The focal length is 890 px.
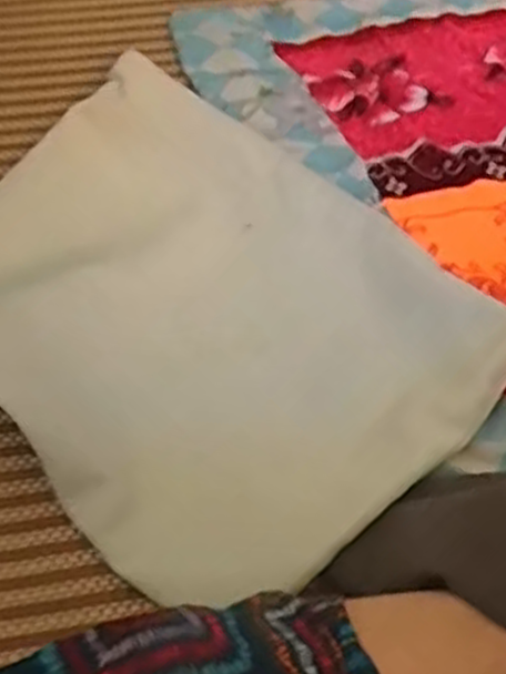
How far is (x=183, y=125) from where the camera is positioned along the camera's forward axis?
782 mm

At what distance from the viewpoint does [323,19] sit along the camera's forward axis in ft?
3.056

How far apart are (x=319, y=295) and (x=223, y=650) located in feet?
1.197

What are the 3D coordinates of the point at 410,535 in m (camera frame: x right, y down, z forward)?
(0.096, 0.122, 0.534)

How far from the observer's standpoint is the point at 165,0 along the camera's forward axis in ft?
3.167

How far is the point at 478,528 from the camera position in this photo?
0.503m

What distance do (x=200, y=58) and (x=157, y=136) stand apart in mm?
171

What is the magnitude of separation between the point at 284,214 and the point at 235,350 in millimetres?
140

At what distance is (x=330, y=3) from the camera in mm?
941

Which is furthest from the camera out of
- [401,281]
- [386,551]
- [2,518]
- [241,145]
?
[241,145]

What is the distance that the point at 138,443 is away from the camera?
0.621 metres

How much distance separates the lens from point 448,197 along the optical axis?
0.776 metres

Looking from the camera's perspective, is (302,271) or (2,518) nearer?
(2,518)

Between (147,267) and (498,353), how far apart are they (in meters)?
0.285

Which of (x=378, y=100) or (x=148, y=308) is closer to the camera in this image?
(x=148, y=308)

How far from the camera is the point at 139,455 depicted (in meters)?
0.615

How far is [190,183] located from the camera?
759mm

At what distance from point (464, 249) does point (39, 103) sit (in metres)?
0.442

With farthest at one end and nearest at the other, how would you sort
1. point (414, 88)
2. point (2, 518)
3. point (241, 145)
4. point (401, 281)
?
point (414, 88) > point (241, 145) > point (401, 281) > point (2, 518)

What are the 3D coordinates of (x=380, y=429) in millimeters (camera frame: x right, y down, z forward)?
(92, 67, 639)

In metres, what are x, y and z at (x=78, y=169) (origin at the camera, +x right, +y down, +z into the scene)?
(-0.142, -0.136, 0.740)

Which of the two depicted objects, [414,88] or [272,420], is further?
[414,88]

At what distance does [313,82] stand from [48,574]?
52.9 cm
